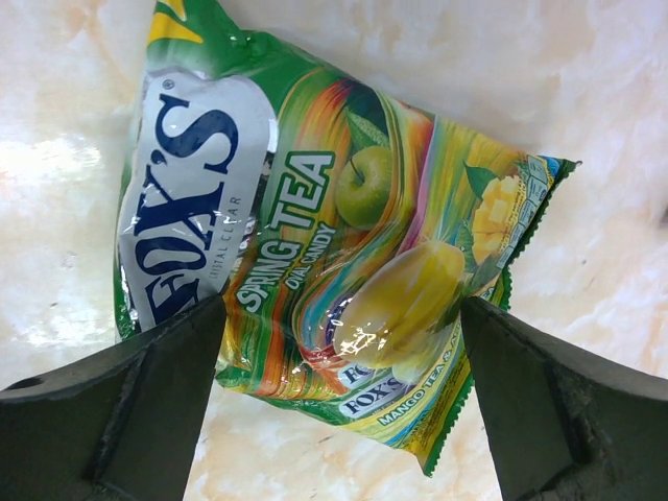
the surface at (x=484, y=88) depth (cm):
15
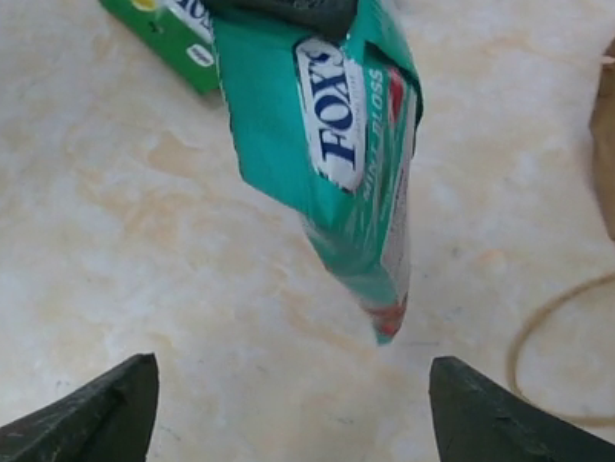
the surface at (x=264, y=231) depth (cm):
34
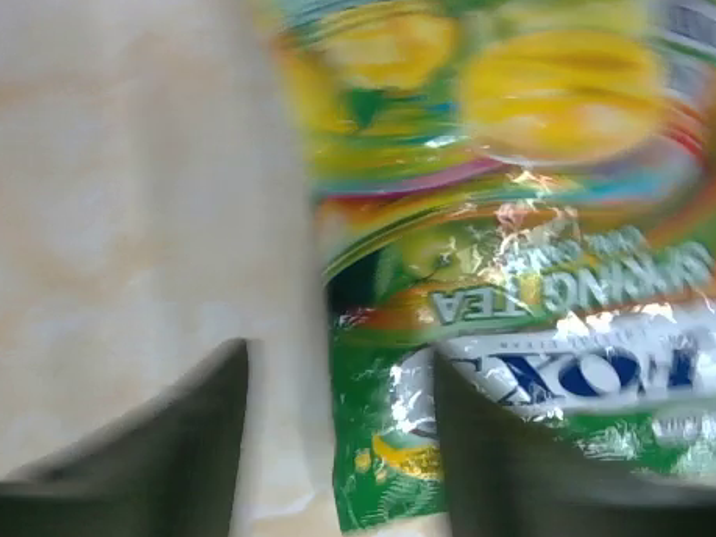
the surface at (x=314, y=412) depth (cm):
19
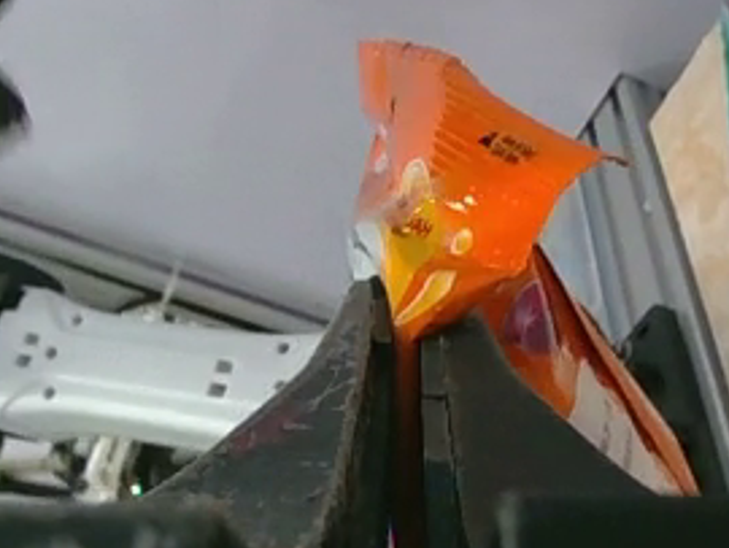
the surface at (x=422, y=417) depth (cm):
10
